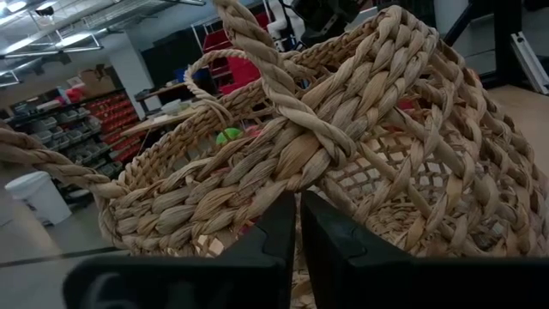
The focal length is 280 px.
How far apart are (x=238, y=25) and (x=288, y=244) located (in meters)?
0.088

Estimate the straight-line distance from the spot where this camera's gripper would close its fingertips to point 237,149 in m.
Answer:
0.035

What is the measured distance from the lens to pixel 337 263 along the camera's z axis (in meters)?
0.066

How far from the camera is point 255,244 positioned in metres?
0.064

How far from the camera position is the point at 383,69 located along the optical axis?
120 millimetres

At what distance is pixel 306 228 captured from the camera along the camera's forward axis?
0.095 meters

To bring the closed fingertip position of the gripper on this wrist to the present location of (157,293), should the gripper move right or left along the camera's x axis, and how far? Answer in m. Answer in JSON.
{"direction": "left", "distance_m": 0.025}

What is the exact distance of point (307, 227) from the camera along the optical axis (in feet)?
0.305

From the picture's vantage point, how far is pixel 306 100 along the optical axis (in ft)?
0.367

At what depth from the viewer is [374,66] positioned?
115 mm

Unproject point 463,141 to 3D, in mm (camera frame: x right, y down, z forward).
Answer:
(83, -7, 122)

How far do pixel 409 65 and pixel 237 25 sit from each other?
0.077 meters

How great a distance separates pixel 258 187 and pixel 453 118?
9.7cm

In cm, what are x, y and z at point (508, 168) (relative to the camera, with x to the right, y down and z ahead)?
(10.8, 0.6, 12.9)

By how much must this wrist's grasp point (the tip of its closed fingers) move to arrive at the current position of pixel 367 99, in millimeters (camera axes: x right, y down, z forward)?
(27, -43, 4)

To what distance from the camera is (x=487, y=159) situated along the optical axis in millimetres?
129

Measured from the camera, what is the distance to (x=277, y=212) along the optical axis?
83mm

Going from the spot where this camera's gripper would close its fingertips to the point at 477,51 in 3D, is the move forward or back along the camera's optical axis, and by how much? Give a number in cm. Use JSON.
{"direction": "forward", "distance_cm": 58.7}

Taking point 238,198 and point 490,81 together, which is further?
point 490,81

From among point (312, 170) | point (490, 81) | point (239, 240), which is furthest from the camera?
point (490, 81)

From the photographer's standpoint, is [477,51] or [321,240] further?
[477,51]

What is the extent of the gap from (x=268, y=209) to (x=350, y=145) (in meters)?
0.040

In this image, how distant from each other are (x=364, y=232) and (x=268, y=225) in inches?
0.98

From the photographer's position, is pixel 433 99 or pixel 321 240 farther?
pixel 433 99

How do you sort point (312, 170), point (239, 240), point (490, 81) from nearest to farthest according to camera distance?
point (239, 240) < point (312, 170) < point (490, 81)

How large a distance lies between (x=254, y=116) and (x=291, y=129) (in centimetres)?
18.4

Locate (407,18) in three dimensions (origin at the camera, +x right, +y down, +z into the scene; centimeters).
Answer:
(6.5, -6.9, 13.7)
